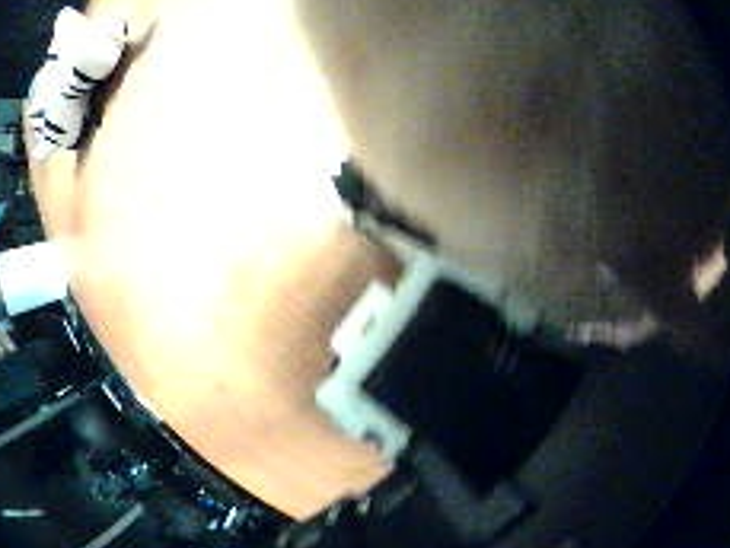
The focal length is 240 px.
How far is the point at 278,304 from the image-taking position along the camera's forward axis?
89mm

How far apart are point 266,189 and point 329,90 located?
4.0cm

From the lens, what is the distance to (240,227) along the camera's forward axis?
81 mm

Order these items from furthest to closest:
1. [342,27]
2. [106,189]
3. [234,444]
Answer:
[234,444]
[106,189]
[342,27]

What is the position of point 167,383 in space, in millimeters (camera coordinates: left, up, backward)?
(138, -88, -131)

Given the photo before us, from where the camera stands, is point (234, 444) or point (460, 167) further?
point (234, 444)

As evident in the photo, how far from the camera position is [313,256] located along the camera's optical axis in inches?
3.17

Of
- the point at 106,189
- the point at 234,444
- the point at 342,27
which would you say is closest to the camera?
the point at 342,27

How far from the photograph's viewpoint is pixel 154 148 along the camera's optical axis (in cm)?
7.5

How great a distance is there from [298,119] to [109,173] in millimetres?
134

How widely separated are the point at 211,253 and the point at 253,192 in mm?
34

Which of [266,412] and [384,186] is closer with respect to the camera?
[384,186]

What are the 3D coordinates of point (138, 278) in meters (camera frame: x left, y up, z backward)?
(0.132, -0.008, -0.103)

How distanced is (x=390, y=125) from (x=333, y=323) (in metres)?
0.069

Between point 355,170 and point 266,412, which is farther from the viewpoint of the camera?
point 266,412

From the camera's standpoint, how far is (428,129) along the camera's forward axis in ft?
0.204

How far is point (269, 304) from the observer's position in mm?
90

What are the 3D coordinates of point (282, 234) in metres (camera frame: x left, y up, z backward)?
(0.029, 0.014, -0.080)

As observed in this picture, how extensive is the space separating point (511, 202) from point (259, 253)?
0.087 meters

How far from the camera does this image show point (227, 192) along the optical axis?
0.254 ft

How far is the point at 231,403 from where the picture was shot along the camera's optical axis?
11.9cm

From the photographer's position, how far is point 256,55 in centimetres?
5.8

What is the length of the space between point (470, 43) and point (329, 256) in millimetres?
84
